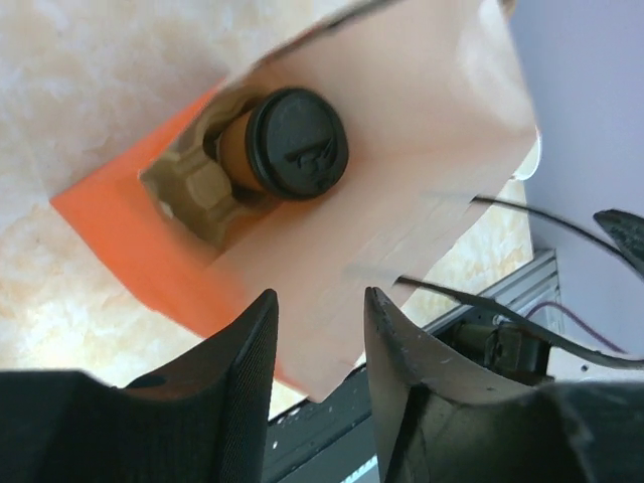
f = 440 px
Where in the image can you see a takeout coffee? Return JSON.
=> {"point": [295, 142]}
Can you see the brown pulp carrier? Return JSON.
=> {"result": true}
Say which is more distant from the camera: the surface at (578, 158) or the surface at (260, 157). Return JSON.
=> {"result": "surface at (578, 158)"}
